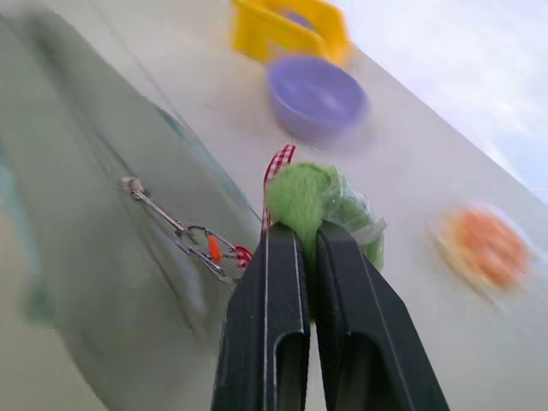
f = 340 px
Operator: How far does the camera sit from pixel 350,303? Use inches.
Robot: The depth is 2.5 inches.
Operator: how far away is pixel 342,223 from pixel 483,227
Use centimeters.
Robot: Roughly 36.4 centimeters in a straight line.
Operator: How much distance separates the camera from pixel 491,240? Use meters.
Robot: Its depth is about 0.381 meters.
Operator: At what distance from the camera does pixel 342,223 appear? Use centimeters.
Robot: I'd estimate 10.2 centimeters.
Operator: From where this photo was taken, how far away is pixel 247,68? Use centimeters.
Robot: The camera is 50.6 centimeters from pixel 247,68.
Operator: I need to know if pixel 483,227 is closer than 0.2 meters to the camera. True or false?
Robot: False
